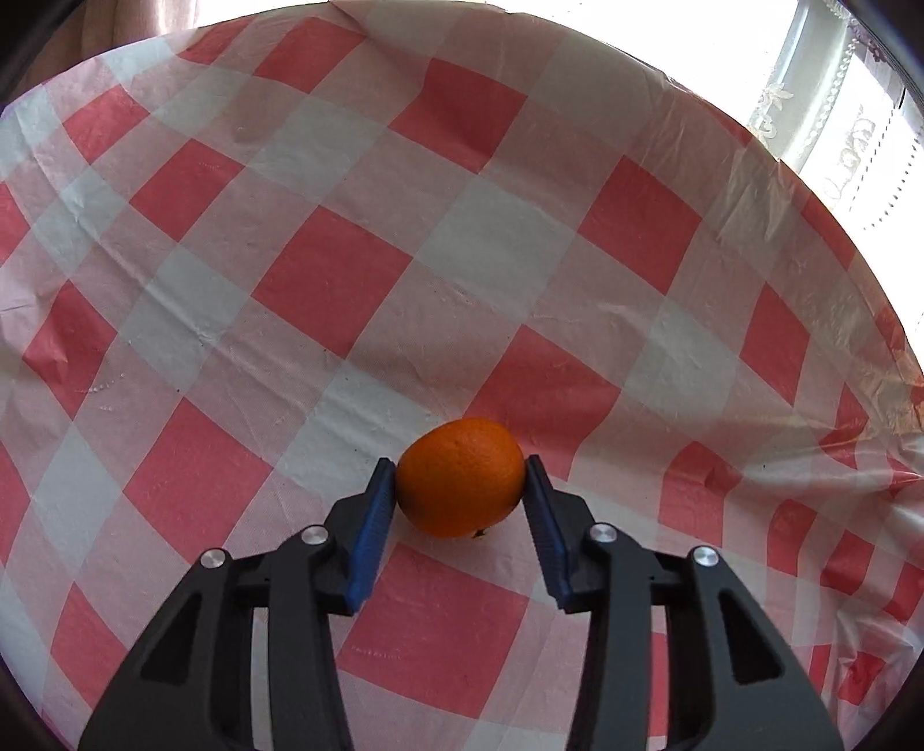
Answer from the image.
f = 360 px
- the small orange fruit est. width: 4 centimetres
- range the small orange fruit at (x=460, y=478) to the cloth at (x=293, y=241): 13 centimetres
- closer to viewer the cloth at (x=293, y=241) vs the small orange fruit: the small orange fruit
